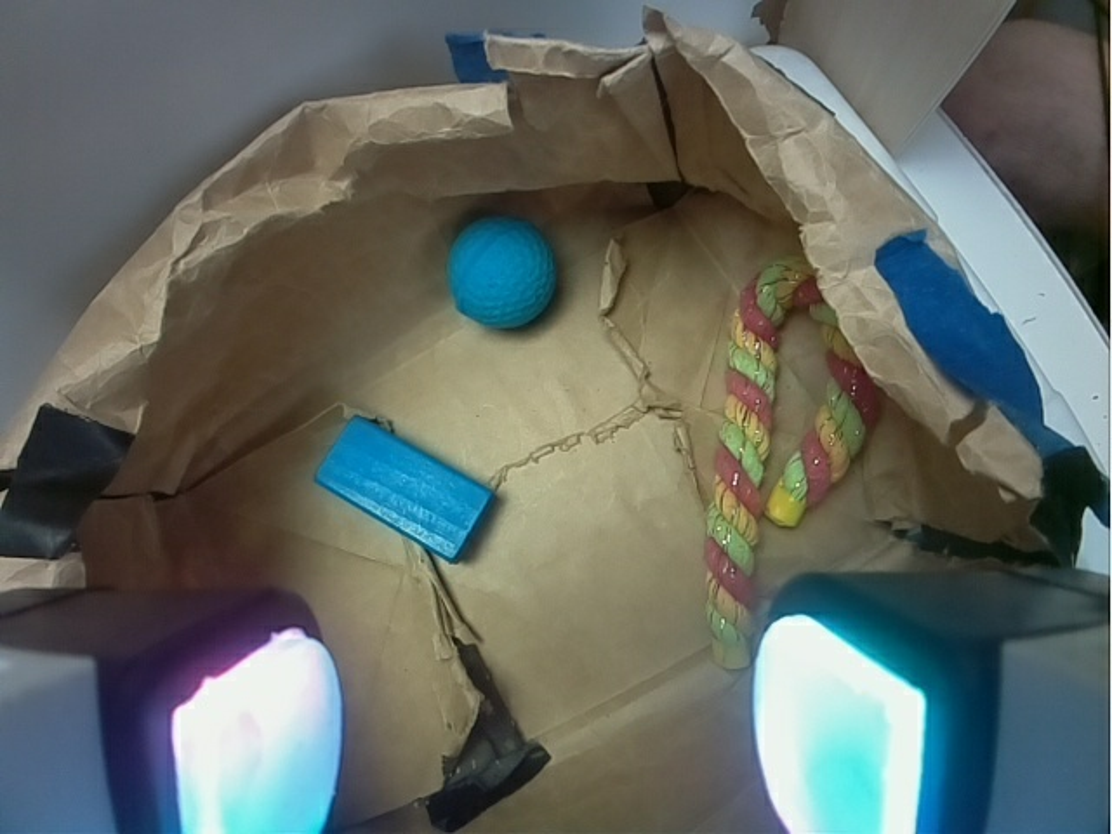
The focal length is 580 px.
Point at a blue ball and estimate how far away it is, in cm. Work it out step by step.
Pixel: (504, 273)
Edges: (502, 218), (502, 329)
Size in the image = 329 − 218 = 111 px
True size ≈ 4.0 cm
Distance = focal length × true size ÷ size in the image = 580 × 4.0 ÷ 111 = 20.9 cm
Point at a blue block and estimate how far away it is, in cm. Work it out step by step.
Pixel: (403, 485)
Edges: (333, 445), (477, 530)
Size in the image = √((477 − 333)² + (530 − 445)²) = 167 px
True size ≈ 6.3 cm
Distance = focal length × true size ÷ size in the image = 580 × 6.3 ÷ 167 = 21.9 cm
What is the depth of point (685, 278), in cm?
22.6
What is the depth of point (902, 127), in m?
0.210
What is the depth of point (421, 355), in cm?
23.9
